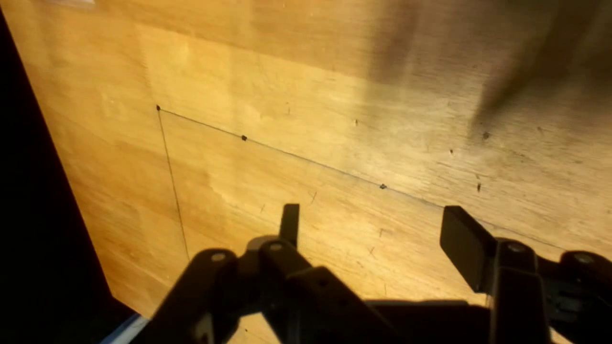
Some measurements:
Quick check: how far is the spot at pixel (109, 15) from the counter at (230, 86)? approx 5.0 inches
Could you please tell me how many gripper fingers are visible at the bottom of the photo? There are two gripper fingers visible.
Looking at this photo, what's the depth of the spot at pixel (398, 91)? About 8.6 inches from the camera.
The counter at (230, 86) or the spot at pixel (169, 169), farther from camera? The more distant is the spot at pixel (169, 169).
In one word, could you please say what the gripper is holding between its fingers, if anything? Nothing
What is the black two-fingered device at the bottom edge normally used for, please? Gripping and picking up objects
